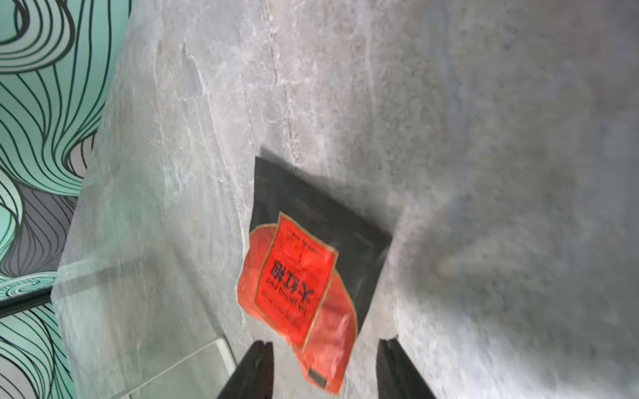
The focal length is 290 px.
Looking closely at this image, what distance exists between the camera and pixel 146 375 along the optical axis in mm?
305

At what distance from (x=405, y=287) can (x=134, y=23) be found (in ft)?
0.802

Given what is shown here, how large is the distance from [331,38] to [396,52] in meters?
0.028

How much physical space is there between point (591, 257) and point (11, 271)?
78.4cm

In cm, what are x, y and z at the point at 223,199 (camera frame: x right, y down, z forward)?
(-5.7, 0.0, 17.3)

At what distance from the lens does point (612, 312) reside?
0.074 m

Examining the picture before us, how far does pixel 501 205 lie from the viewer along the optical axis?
3.34 inches

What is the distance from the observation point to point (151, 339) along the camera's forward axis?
0.281m

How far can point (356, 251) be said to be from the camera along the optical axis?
11.6 centimetres

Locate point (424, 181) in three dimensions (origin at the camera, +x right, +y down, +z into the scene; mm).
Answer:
(35, -6, 98)

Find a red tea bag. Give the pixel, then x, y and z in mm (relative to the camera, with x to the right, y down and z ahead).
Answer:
(301, 276), at (-8, 32, 132)

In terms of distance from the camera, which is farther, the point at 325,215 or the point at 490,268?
the point at 325,215

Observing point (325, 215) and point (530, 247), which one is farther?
point (325, 215)

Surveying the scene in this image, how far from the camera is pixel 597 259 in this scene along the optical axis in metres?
0.074

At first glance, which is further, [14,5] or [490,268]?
[14,5]

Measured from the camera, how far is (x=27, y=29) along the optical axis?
220mm

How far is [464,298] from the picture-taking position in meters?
0.096

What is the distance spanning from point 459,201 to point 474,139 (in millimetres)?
19
